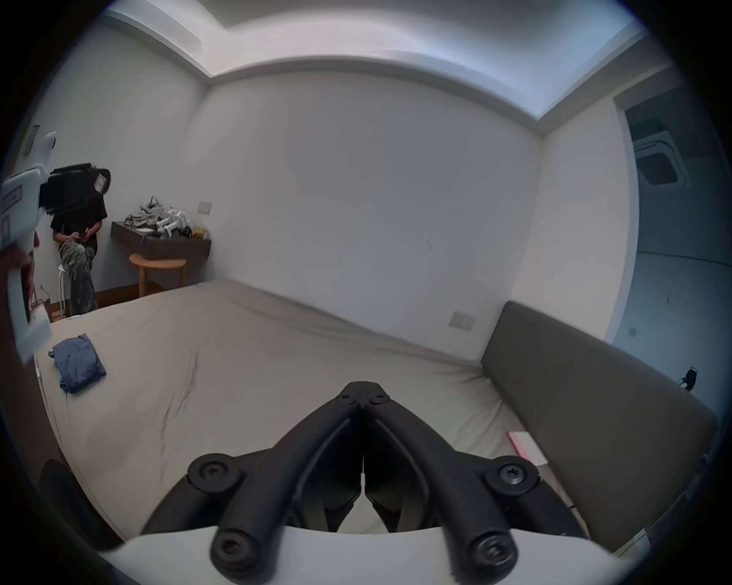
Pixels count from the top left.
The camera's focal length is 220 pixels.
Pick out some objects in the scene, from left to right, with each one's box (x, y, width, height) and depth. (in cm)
- white wall socket: [197, 201, 15, 14]; 141.6 cm
- white wall socket: [449, 311, 27, 20]; 137.2 cm

